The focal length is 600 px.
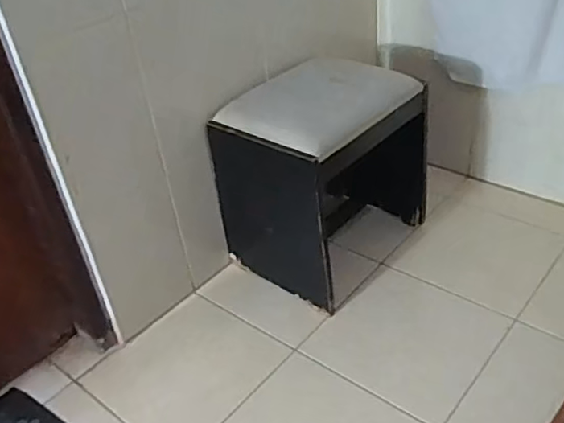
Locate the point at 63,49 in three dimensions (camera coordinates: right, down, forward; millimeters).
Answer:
(-448, -333, 1232)

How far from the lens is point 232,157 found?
1.59m

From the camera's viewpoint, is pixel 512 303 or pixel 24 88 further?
pixel 512 303

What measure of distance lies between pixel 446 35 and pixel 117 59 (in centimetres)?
104.6

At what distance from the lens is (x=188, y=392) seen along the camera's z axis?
145.8 cm

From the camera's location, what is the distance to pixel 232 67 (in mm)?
1597

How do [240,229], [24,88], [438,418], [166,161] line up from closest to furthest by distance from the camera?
[24,88], [438,418], [166,161], [240,229]

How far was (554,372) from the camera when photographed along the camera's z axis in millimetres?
1377

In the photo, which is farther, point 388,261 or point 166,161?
point 388,261

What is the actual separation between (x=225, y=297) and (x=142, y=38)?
0.75m

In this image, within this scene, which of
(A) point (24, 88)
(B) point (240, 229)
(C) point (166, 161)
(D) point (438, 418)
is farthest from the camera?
(B) point (240, 229)

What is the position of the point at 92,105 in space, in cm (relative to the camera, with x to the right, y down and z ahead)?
(-41.9, -23.4, 132.9)

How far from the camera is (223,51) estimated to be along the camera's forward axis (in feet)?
5.11

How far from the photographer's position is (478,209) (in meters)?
2.00

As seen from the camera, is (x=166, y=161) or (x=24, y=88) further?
(x=166, y=161)

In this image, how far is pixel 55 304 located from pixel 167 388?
0.41m

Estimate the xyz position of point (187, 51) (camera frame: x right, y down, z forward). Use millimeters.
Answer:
(-233, -392, 1474)

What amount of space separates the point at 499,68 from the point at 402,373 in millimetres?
960

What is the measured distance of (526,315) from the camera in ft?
5.15

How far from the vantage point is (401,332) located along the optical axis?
159.2cm

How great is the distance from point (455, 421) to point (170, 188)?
89.3 cm

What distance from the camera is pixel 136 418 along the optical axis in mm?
1382

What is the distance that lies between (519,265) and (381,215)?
0.44 meters
